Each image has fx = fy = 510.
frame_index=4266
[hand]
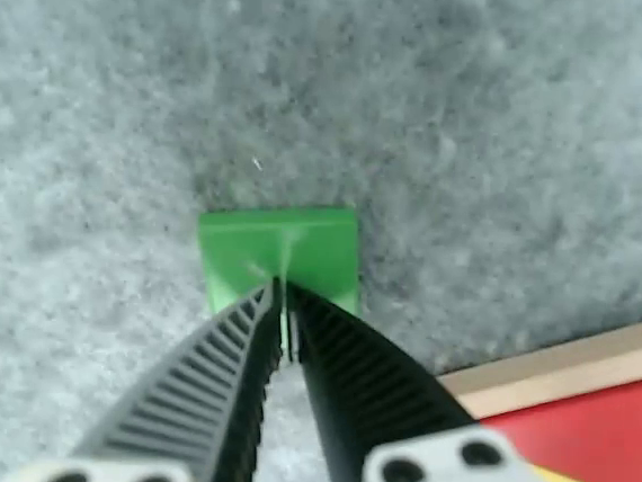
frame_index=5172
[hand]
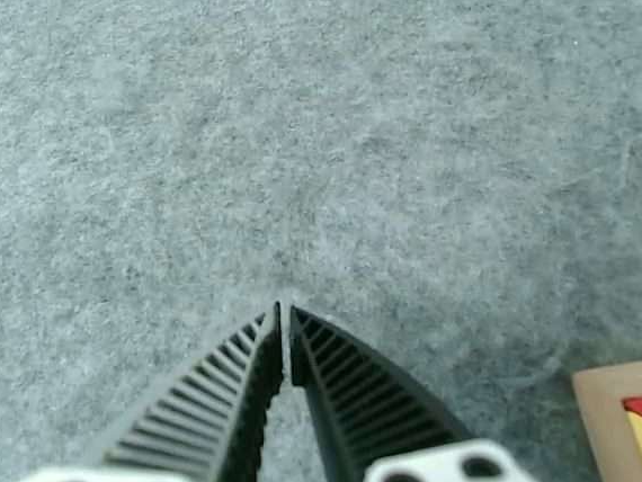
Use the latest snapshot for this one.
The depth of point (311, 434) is 15.5 cm.
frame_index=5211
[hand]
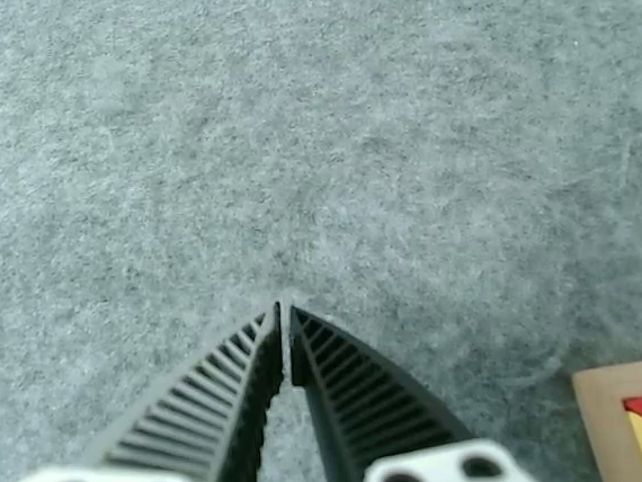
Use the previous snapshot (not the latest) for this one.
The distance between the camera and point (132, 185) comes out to 21.6 cm.
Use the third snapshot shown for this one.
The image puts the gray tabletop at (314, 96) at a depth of 21.0 cm.
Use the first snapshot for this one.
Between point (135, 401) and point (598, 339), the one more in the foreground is point (135, 401).
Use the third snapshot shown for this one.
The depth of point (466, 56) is 19.7 cm.
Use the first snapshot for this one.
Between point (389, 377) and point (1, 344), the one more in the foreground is point (389, 377).
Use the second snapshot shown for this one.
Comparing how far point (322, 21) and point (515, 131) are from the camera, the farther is point (322, 21).
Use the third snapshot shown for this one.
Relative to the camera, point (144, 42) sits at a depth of 25.3 cm.
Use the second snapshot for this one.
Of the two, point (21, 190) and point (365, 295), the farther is point (21, 190).
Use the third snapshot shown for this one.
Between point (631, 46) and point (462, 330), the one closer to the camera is point (462, 330).
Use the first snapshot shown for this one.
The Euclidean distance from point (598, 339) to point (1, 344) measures 14.3 cm.
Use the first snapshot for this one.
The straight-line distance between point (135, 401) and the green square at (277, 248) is 4.1 cm.
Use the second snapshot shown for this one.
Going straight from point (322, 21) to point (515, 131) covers 10.2 cm.
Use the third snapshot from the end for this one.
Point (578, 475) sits 13.2 cm from the camera.
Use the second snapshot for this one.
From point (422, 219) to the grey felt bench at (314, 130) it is 6.0 cm.
